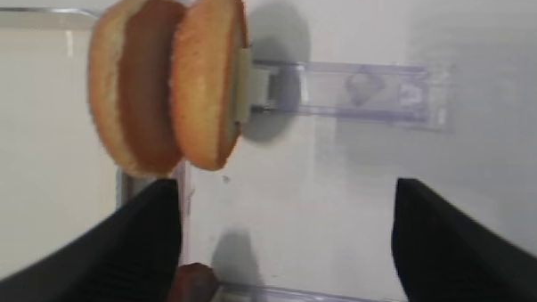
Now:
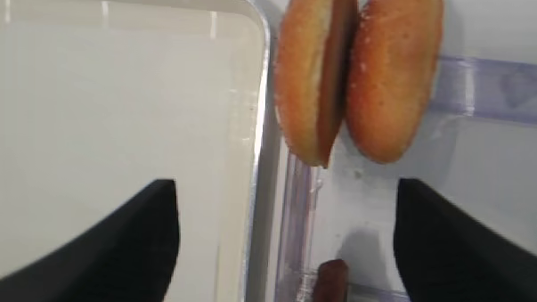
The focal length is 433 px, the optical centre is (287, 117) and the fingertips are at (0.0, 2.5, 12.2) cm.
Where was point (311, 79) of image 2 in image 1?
[108, 99]
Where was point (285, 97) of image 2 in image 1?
[95, 117]
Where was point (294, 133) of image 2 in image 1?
[111, 150]
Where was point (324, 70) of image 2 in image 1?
[122, 90]
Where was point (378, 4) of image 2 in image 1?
[184, 22]
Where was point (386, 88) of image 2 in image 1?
[185, 103]
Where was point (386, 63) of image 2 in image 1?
[182, 80]
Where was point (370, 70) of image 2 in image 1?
[174, 86]
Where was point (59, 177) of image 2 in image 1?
out of view
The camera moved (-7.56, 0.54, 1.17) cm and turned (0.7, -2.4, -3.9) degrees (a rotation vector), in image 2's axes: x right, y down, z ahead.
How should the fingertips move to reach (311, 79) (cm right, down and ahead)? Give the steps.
In image 1: (108, 99)
Lens distortion: small
Corrected for the turn = (108, 99) rotated by (-0.7, 2.4, 3.9) degrees = (130, 93)
Parallax in x = 130 - 311 = -181 px
Pixels from centre = 130 - 287 = -157 px
Depth = (focal length * move right - pixels from centre * move ahead) / parallax = (433 * (-7.56) - (-157) * 1.17) / (-181) = (-3273.48 - (-183.69)) / (-181) = -3089.79 / (-181) = 17.1 cm
Right of the camera = (x - centre x) * depth / focal length = (311 - 287) * 17.1 / 433 = 0.9 cm
Down from the camera = (y - centre y) * depth / focal length = (79 - 117) * 17.1 / 433 = -1.5 cm
Offset = (right, down, depth) - fingertips = (0.9, -1.5, 17.1) - (0.0, 2.5, 12.2) = (0.9, -4.0, 4.9) cm
Between the fingers? no
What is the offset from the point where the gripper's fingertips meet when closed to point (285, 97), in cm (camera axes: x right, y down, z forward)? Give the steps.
In image 1: (95, 117)
Lens distortion: small
Corrected for the turn = (95, 117) rotated by (-0.7, 2.4, 3.9) degrees = (117, 110)
Parallax in x = 117 - 285 = -168 px
Pixels from centre = 117 - 287 = -170 px
Depth = (focal length * move right - pixels from centre * move ahead) / parallax = (433 * (-7.56) - (-170) * 1.17) / (-168) = (-3273.48 - (-198.9)) / (-168) = -3074.58 / (-168) = 18.3 cm
Right of the camera = (x - centre x) * depth / focal length = (285 - 287) * 18.3 / 433 = -0.1 cm
Down from the camera = (y - centre y) * depth / focal length = (97 - 117) * 18.3 / 433 = -0.8 cm
Offset = (right, down, depth) - fingertips = (-0.1, -0.8, 18.3) - (0.0, 2.5, 12.2) = (-0.1, -3.3, 6.1) cm
Between the fingers? no
